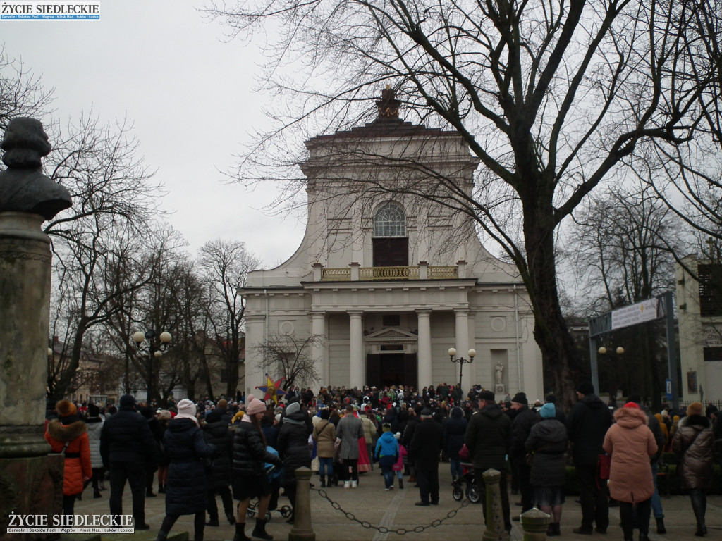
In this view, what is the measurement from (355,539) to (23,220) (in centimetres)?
583

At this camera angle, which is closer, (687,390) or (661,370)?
(687,390)

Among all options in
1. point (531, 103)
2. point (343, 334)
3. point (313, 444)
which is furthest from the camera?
point (343, 334)

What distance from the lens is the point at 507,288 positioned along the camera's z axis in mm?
42344

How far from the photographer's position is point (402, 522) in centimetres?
1102

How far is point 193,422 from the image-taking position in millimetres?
8805

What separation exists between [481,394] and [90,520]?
5.49m

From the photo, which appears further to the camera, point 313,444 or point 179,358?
point 179,358

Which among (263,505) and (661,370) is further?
(661,370)

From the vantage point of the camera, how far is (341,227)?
41.1 meters

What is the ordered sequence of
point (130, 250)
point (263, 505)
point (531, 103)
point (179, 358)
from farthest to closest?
1. point (179, 358)
2. point (130, 250)
3. point (531, 103)
4. point (263, 505)

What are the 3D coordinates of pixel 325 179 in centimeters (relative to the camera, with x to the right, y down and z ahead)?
(-76, -194, 1565)

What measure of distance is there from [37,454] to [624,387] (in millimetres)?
58837

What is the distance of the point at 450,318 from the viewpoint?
141 ft

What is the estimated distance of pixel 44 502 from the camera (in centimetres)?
623

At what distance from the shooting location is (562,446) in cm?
966

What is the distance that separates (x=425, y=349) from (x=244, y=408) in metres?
22.0

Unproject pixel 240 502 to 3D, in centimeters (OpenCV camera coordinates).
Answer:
(-152, 294, 927)

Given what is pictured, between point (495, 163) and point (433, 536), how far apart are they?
7906mm

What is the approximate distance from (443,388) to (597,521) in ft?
77.7

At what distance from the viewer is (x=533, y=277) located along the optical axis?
1468 cm

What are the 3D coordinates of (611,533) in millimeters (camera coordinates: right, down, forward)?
(3440, 3614, 10039)

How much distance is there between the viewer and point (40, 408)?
21.1 feet
